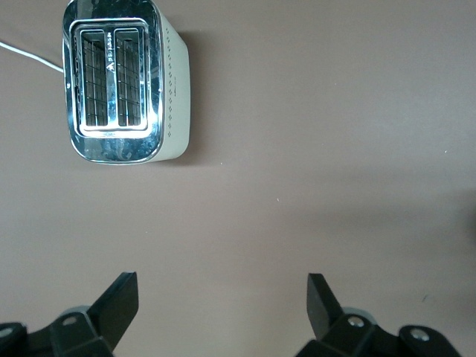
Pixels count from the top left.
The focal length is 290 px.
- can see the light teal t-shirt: No.
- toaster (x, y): column 123, row 81
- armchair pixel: Not in this picture.
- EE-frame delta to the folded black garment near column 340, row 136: No folded black garment in view.
